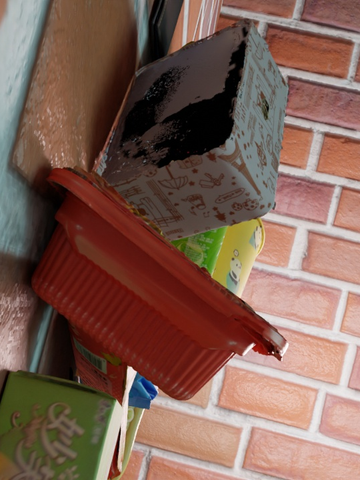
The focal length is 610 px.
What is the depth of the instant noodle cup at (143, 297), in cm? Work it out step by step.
Opposite edges: (54, 168), (279, 359)
True size: about 19.2 cm
Apparent size = sqrt((279 - 54)^2 + (359 - 168)^2) = 295 px
Depth = focal length * true size / apparent size = 610 * 19.2 / 295 = 39.7 cm
